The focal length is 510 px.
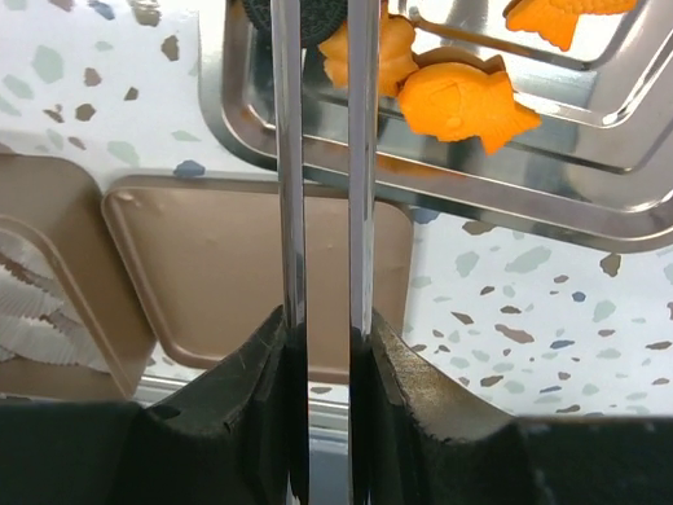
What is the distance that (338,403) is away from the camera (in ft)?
1.457

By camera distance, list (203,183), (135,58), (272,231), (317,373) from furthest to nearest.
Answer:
(317,373) → (272,231) → (203,183) → (135,58)

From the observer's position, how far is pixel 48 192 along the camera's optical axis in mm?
277

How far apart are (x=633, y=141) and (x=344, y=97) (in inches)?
5.45

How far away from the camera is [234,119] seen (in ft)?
0.827

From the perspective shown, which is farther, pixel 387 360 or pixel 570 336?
pixel 570 336

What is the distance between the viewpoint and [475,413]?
2.88 inches

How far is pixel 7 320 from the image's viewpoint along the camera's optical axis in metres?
0.381

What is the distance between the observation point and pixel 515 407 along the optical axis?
41.3 centimetres

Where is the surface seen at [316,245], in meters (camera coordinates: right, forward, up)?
(-0.012, 0.312, 0.004)

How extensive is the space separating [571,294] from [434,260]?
0.293 feet

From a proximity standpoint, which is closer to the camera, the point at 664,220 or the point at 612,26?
the point at 612,26

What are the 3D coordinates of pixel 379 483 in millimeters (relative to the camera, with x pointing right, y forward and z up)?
(8, 99, -45)

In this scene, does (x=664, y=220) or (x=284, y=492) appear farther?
(x=664, y=220)

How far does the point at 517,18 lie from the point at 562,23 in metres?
0.017

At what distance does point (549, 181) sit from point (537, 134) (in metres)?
0.030

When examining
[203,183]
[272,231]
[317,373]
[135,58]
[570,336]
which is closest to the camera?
[135,58]

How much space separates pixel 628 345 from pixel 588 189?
0.142 metres

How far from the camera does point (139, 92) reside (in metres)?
0.257

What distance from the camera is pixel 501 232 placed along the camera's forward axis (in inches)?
11.43

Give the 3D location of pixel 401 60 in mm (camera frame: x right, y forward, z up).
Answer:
(28, 219, 82)

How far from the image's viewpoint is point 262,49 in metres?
0.231

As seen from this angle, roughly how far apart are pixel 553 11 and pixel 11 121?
0.910 feet
